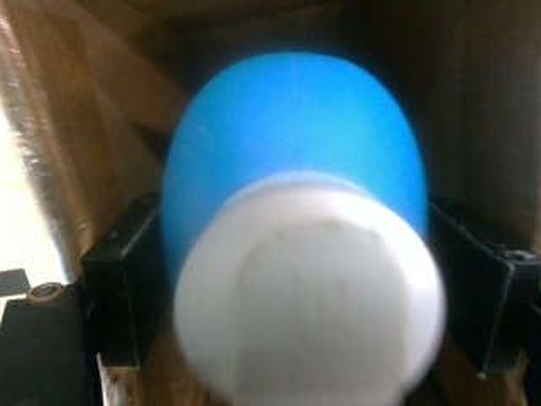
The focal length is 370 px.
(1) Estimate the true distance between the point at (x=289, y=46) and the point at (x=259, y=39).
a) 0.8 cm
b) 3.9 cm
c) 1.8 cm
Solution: c) 1.8 cm
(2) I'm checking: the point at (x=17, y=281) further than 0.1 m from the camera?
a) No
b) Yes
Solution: b) Yes
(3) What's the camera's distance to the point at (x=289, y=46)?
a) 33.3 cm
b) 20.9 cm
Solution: b) 20.9 cm
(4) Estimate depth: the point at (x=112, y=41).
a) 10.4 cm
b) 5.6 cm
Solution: a) 10.4 cm
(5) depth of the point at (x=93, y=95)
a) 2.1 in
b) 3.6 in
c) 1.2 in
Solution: b) 3.6 in
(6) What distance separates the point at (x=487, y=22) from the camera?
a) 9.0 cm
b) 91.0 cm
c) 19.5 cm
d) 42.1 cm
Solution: a) 9.0 cm
